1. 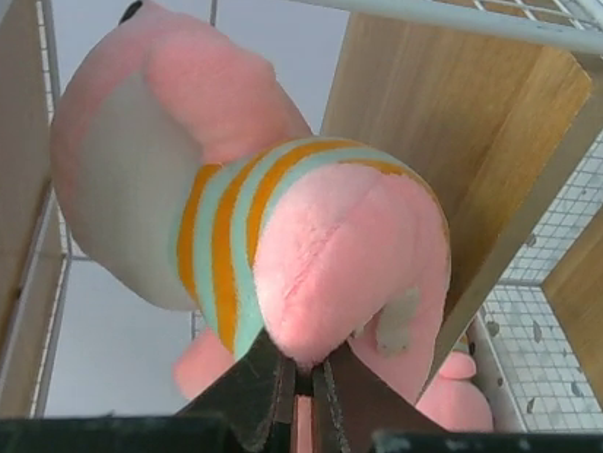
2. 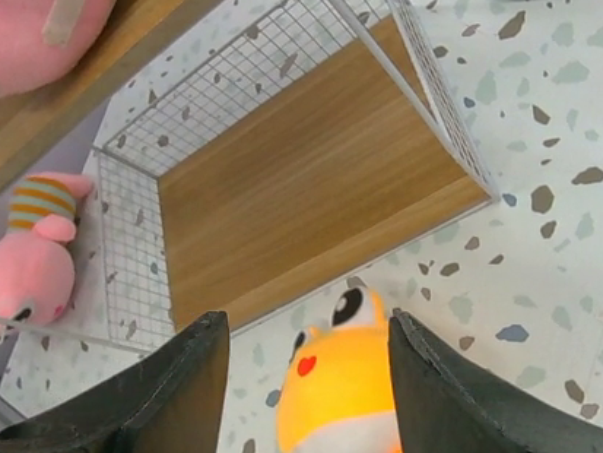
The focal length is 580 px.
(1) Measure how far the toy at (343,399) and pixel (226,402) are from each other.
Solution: 18.5 cm
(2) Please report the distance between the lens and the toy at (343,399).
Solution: 30.4 cm
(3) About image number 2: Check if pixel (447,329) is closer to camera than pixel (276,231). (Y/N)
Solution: Y
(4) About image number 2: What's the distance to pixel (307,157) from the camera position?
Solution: 48.0 cm
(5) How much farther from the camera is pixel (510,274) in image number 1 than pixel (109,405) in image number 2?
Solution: 47.7 cm
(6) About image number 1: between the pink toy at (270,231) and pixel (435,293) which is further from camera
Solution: Pixel (435,293)
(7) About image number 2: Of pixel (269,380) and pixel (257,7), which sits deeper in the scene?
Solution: Pixel (257,7)
